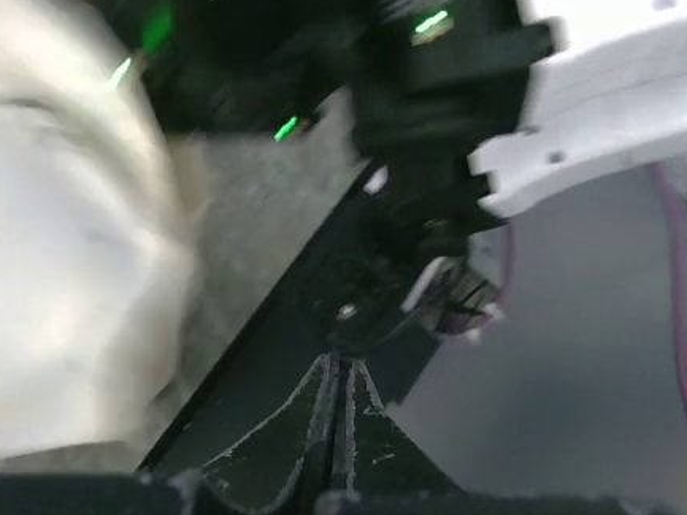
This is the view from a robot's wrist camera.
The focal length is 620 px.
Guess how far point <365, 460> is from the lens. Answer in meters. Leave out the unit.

0.084

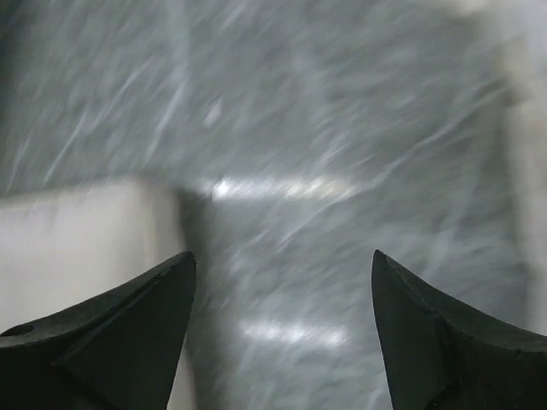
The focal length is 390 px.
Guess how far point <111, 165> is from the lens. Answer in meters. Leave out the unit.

0.379

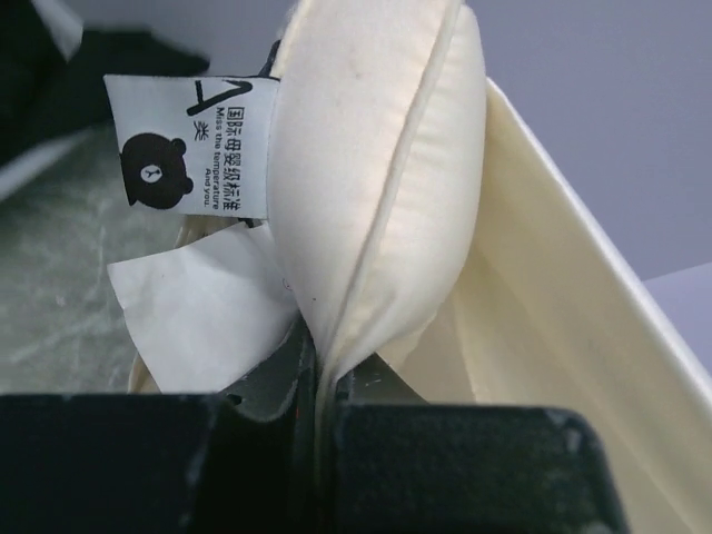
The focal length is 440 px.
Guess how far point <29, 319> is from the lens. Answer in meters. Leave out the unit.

0.400

